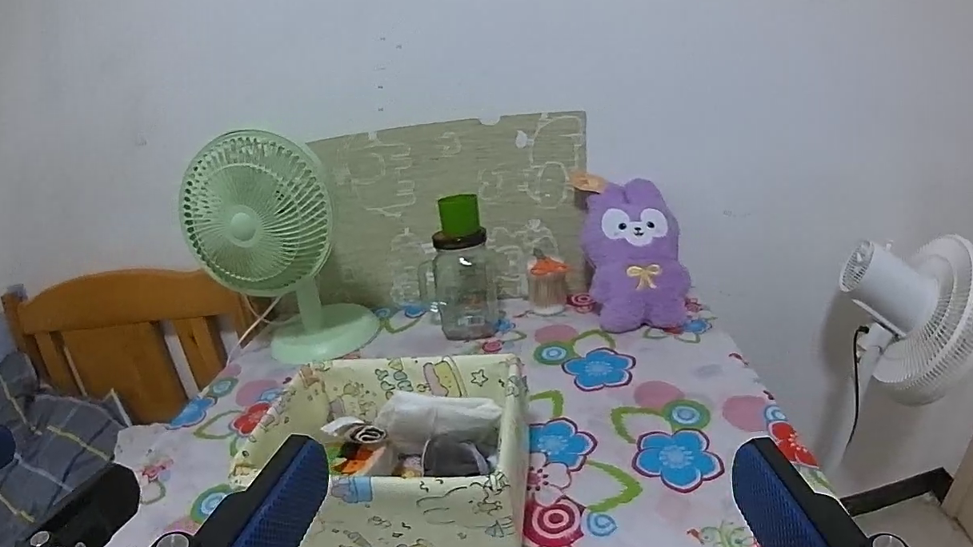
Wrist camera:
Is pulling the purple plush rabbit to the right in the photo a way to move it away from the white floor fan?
no
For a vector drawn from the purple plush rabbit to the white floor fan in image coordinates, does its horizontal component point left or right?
right
